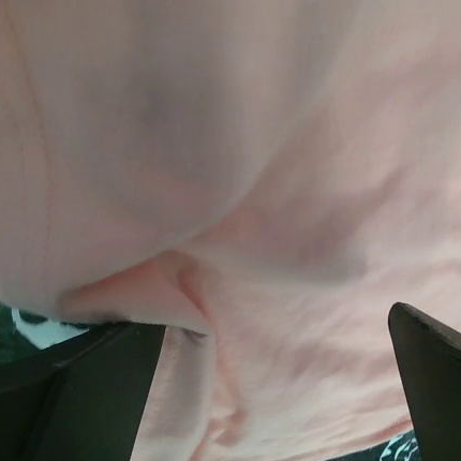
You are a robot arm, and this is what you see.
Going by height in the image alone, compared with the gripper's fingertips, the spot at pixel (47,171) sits higher.
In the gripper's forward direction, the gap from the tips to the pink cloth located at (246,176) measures 0.03 m.
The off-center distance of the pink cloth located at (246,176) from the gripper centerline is 0.01 m left.
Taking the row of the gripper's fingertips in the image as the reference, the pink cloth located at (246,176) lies above it.
